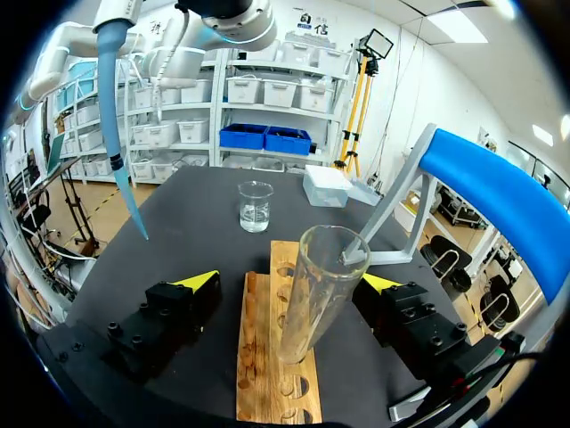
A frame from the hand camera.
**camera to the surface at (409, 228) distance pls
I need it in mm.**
1799 millimeters

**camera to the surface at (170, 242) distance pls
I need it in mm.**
295 millimeters

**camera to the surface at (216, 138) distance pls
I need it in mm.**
1603 millimeters

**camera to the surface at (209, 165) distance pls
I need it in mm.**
1742 millimeters

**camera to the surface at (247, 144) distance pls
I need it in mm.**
1612 millimeters

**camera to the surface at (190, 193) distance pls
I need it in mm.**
452 millimeters

